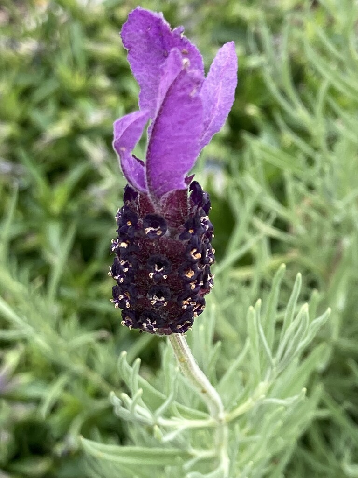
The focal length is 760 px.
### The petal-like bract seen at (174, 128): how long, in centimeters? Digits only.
2.1

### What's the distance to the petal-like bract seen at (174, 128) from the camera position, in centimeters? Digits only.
11.3

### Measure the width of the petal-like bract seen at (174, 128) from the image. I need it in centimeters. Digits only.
0.7

